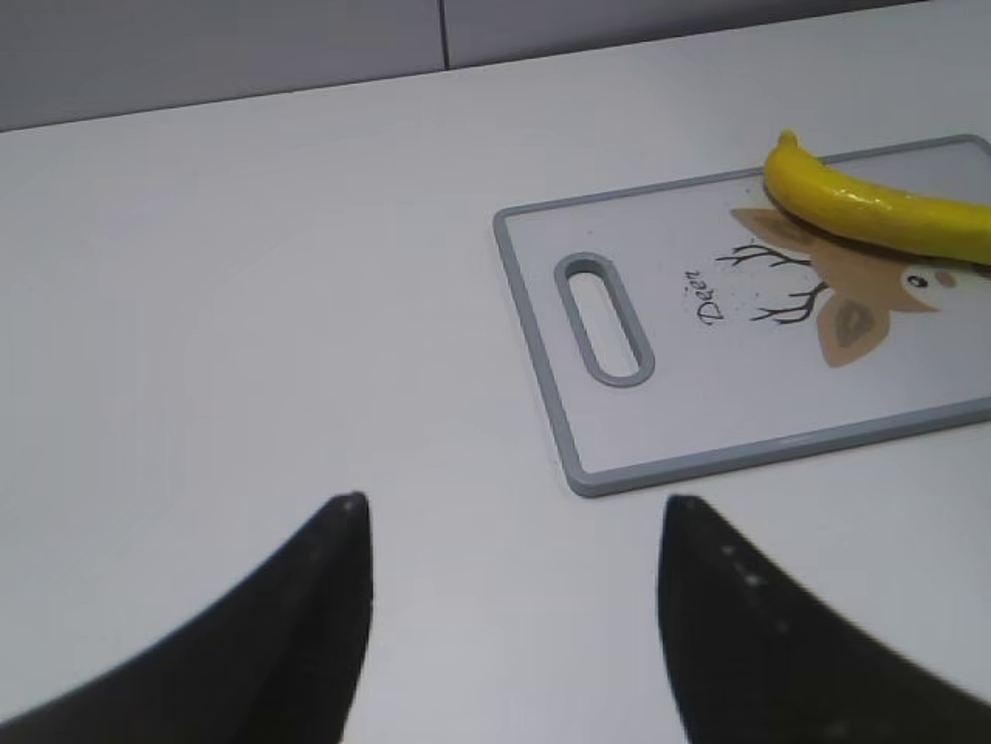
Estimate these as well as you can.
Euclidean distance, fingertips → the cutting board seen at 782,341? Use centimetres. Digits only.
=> 35.9
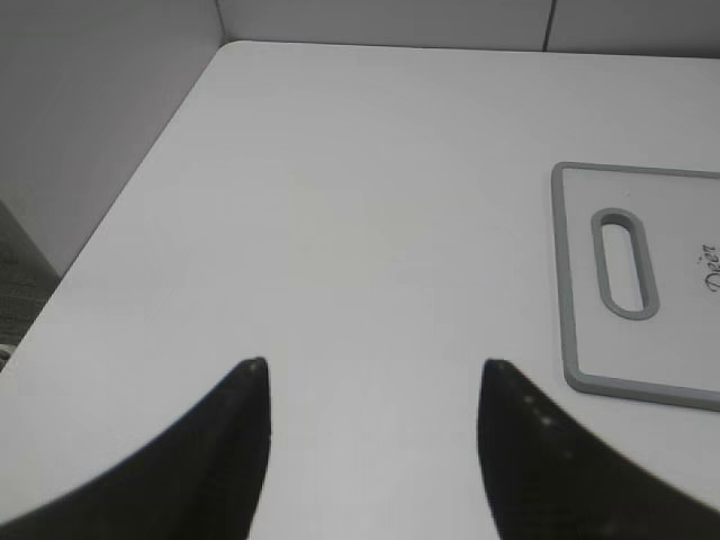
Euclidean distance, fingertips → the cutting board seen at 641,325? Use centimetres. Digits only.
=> 33.2
